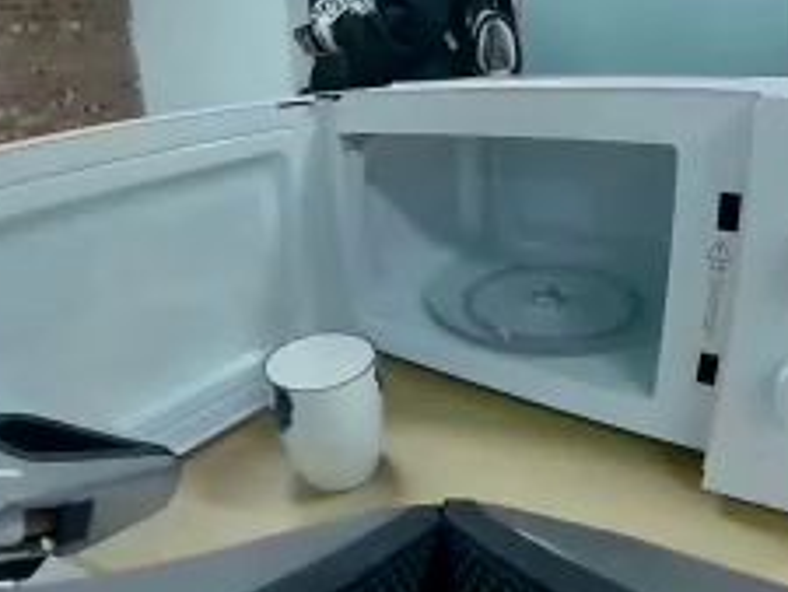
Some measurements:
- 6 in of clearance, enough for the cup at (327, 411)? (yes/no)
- yes
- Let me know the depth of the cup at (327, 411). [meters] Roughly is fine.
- It's roughly 0.31 m from the lens.
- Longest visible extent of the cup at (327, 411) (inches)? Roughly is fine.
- I'd put the cup at (327, 411) at 4 in.
